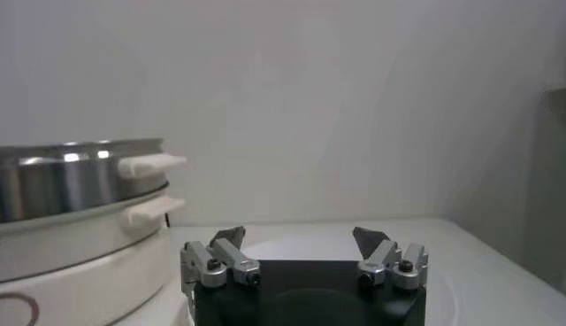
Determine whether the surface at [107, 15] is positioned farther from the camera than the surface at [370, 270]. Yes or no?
Yes
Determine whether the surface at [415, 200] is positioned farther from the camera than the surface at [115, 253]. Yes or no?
Yes
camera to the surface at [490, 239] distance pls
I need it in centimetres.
68.6
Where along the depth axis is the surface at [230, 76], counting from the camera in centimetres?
66.6
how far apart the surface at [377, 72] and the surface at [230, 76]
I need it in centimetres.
33.2
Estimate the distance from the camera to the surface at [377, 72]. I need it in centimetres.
64.1
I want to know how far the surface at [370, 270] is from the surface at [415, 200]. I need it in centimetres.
59.8
